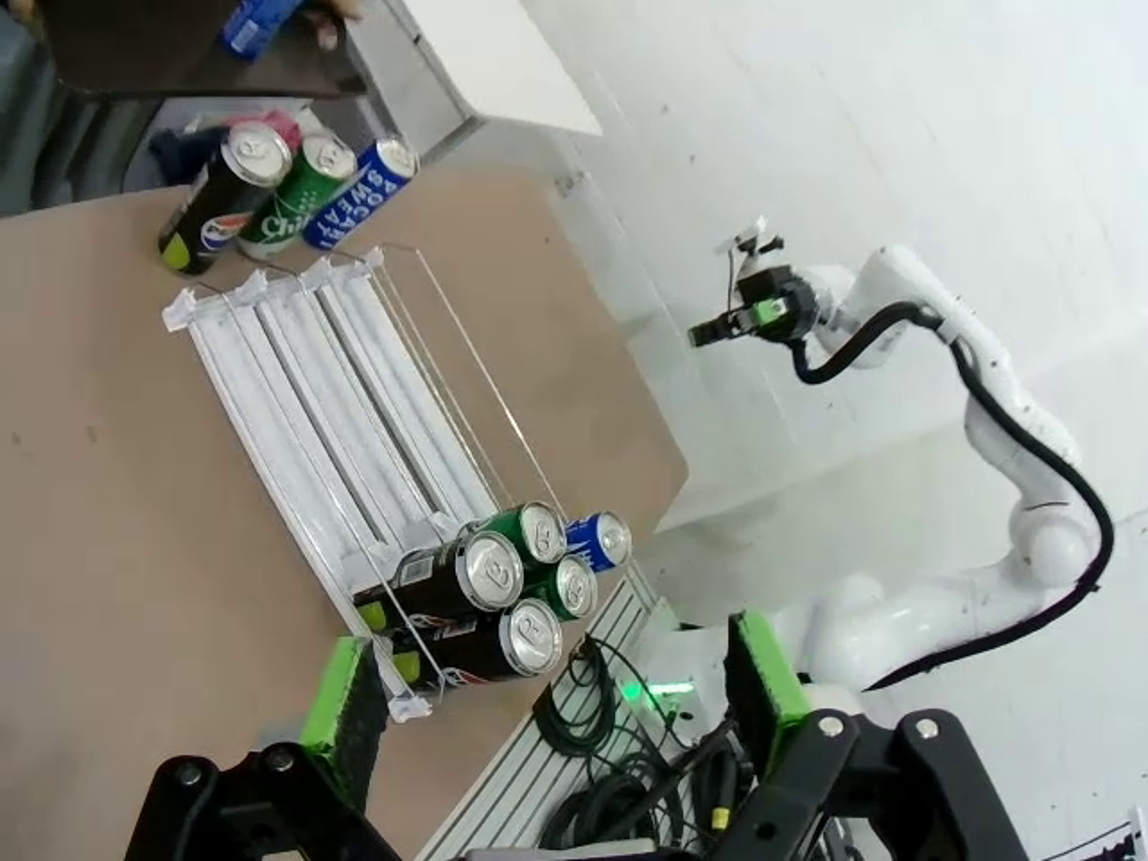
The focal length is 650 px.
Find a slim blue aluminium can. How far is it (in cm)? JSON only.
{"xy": [253, 26], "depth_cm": 49.9}
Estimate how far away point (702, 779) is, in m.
1.02
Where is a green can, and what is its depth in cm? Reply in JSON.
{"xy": [531, 524], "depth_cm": 48.6}
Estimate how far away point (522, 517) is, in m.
0.48
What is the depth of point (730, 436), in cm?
208.0
